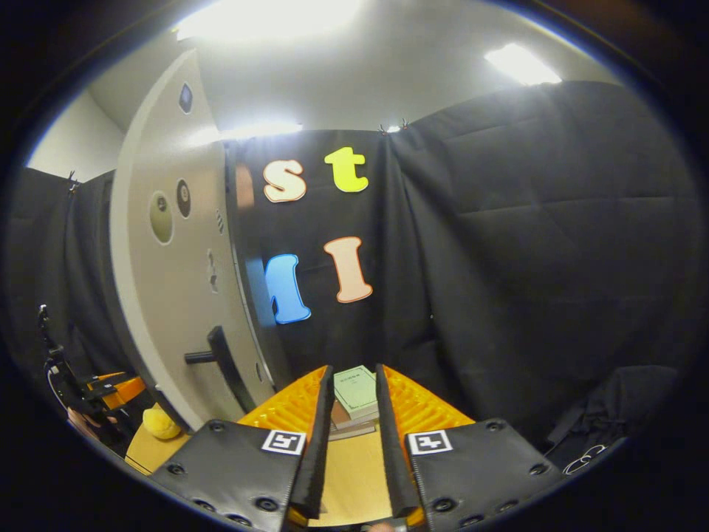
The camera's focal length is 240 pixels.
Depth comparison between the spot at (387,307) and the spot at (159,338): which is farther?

spot at (387,307)

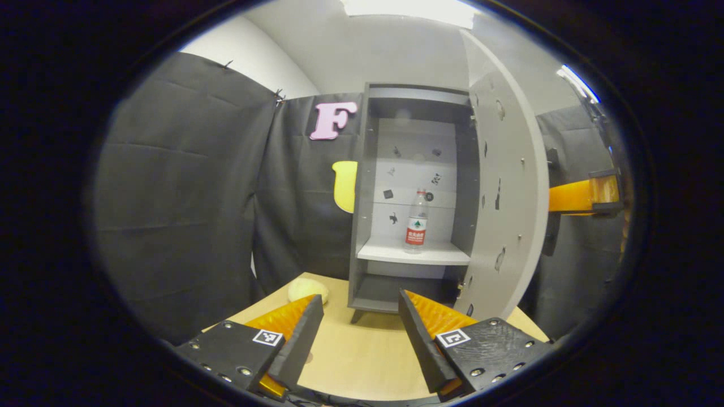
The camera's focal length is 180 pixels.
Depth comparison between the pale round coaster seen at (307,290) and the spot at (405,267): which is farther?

spot at (405,267)

